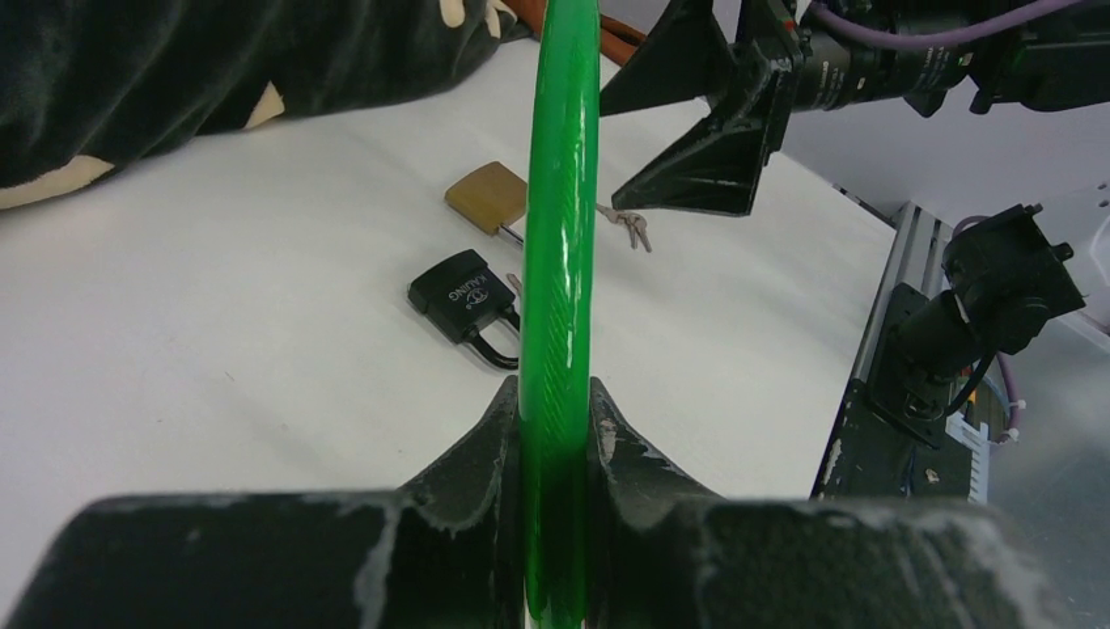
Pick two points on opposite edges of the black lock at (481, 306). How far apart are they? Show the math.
Real size ≈ 5.3 cm
Edges: (450, 338), (504, 285)
Size in pixels = √((504 - 450)² + (338 - 285)²) = 76 px
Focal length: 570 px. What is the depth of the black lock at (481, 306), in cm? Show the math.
Distance = focal length · real size / size in pixels = 570 · 5.3 / 76 = 39.8 cm
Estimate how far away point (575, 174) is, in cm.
9.6
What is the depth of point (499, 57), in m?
0.617
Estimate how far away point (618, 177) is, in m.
0.552
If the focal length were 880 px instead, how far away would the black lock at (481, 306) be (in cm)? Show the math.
Distance = focal length · real size / size in pixels = 880 · 5.3 / 76 = 61.4 cm
